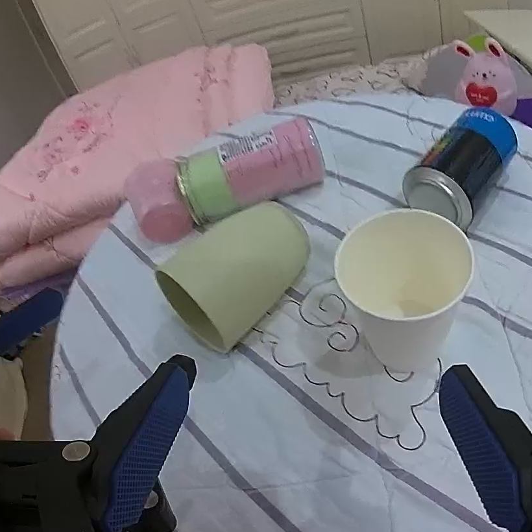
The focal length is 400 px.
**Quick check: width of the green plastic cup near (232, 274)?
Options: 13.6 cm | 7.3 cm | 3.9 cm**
7.3 cm

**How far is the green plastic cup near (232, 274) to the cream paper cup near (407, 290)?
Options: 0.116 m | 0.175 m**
0.116 m

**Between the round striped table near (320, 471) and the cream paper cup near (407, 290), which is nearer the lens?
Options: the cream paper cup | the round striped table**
the round striped table

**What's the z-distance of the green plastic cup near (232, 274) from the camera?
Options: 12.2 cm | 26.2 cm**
26.2 cm

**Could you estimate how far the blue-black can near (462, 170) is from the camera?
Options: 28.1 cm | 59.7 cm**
28.1 cm

